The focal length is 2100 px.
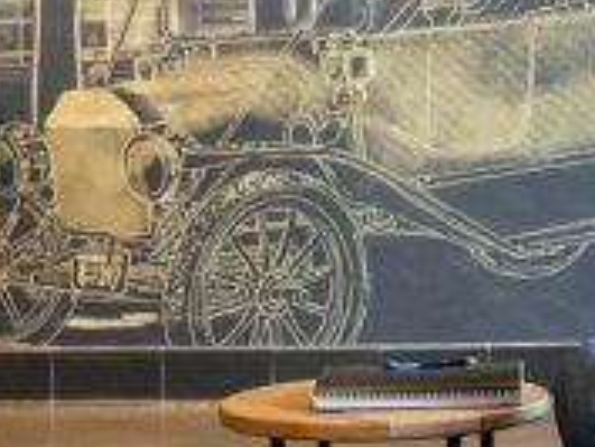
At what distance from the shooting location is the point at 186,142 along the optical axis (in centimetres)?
552

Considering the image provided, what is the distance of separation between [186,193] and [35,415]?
26.1 inches

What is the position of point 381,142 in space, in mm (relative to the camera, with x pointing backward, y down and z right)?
(-5456, -206, 214)

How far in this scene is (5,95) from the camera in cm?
553

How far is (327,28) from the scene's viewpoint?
5426 millimetres

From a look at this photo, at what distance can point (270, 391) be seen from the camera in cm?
341

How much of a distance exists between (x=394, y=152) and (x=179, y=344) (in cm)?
74

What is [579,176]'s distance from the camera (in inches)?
212

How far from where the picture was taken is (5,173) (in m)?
5.56

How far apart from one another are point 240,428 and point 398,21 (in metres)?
2.44

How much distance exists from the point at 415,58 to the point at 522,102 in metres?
0.30

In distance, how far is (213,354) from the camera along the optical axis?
5.57 m

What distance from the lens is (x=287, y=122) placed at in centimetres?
547

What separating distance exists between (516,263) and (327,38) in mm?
752

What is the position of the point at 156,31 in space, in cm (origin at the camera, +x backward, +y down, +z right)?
(-548, -49, -35)

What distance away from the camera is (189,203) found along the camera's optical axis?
5542 millimetres

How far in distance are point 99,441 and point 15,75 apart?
3.26 ft

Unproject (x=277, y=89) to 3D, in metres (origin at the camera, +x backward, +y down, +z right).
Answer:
(-5.47, -0.34, -0.05)
